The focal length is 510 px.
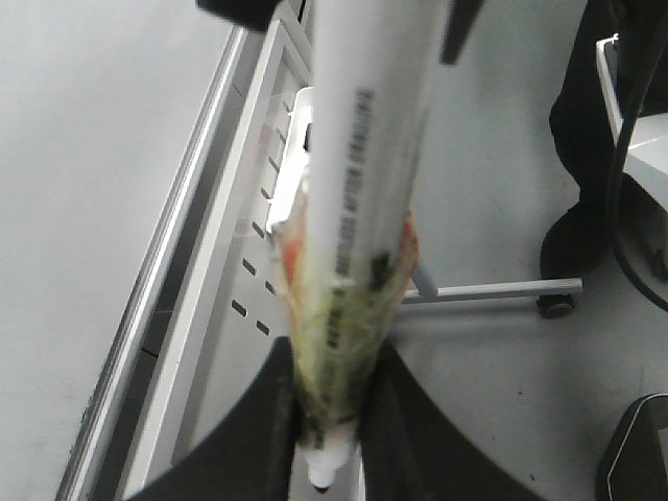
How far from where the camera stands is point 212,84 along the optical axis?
0.424 metres

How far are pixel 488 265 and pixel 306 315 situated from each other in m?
1.122

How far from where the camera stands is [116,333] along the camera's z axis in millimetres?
303

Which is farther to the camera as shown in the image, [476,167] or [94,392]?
[476,167]

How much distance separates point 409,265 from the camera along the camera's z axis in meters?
0.089

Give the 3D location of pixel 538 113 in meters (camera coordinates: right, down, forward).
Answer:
(0.528, -0.302, 1.345)

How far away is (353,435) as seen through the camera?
110 mm

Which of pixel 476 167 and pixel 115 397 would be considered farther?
pixel 476 167

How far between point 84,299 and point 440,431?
0.258m

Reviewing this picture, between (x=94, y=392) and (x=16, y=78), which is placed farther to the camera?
(x=94, y=392)

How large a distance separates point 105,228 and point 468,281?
95.8 cm

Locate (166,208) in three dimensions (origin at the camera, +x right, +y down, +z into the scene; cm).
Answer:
(-11.6, -1.5, 35.6)

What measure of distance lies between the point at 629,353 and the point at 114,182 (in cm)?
95.2

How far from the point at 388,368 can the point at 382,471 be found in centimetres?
1.8

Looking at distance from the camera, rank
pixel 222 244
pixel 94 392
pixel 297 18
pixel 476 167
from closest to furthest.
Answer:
pixel 94 392
pixel 222 244
pixel 297 18
pixel 476 167

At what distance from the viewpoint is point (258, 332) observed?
0.456 m

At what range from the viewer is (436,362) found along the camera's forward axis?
1.068m

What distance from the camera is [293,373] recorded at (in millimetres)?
94

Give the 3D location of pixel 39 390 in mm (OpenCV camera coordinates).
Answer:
(-145, 79, 255)

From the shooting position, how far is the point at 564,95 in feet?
2.408

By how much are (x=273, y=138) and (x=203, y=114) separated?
12.9cm

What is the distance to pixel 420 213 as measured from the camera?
1.307 m

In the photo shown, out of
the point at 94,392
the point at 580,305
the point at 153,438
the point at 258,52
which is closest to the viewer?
the point at 94,392
